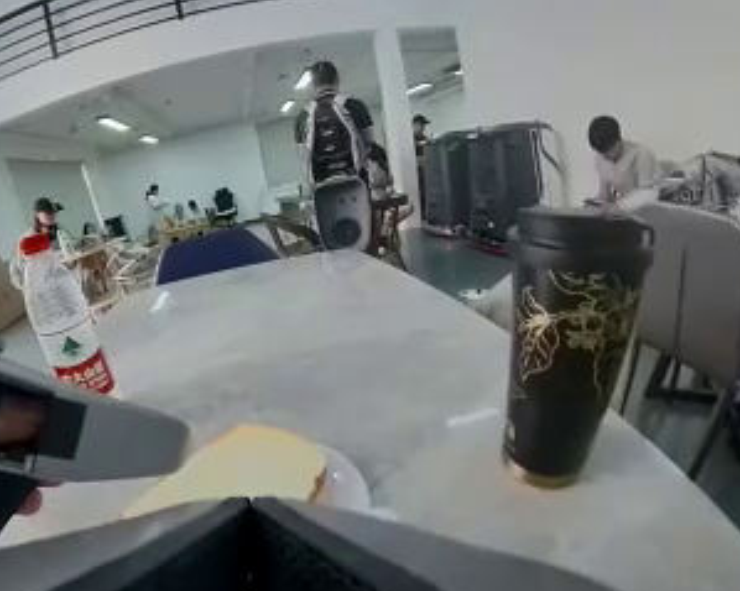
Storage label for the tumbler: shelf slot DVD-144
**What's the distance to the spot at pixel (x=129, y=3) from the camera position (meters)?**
2.94

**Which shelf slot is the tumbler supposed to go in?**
DVD-144

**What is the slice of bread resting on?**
A white plate

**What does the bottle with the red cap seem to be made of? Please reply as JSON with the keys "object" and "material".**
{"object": "bottle", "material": "clear plastic"}

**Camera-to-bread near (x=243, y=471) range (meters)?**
0.26

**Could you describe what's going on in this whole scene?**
A gripper is reaching over a pale, marble-look table in a large, bright room. Several items have been set out on the tabletop, including a bottle with a red cap and a dark tumbler. In the background there are people, chairs and some big black cases.

